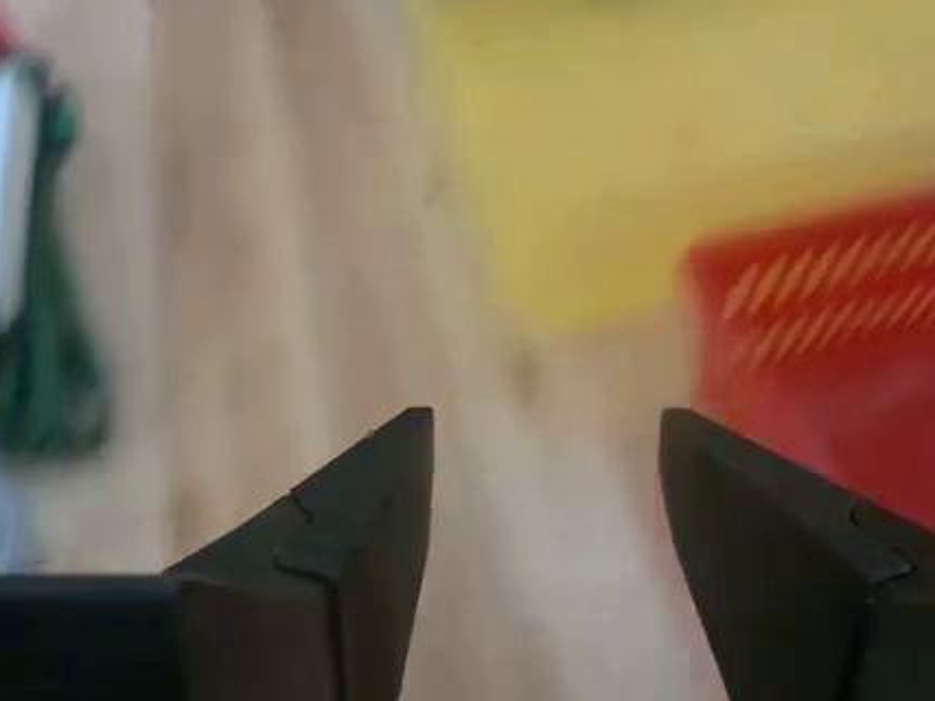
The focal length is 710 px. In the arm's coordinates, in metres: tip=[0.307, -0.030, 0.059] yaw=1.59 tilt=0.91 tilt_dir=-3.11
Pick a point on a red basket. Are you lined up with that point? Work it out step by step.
Red basket: pixel (885, 314)
Spot straight below the gripper: (529, 552)
Offset right in the image ≈ 0.099 m
Offset up in the image ≈ 0.059 m
Image right, in the arm's axes = (cos(yaw), sin(yaw)) = (cos(1.59), sin(1.59)) = (-0.019, 1.000)
Image up, in the arm's axes = (-sin(yaw), cos(yaw)) = (-1.000, -0.019)
Move = offset right × image right + offset up × image up = 0.099 × (-0.019, 1.000) + 0.059 × (-1.000, -0.019) = (-0.061, 0.098) m
Goal = tip + move = (0.307, -0.030) + (-0.061, 0.098) = (0.246, 0.068) m
Length of the move = √((-0.061)² + 0.098²) = 0.115 m
Lined up (within 0.02 m)? 0.115 ≥ 0.02, so no
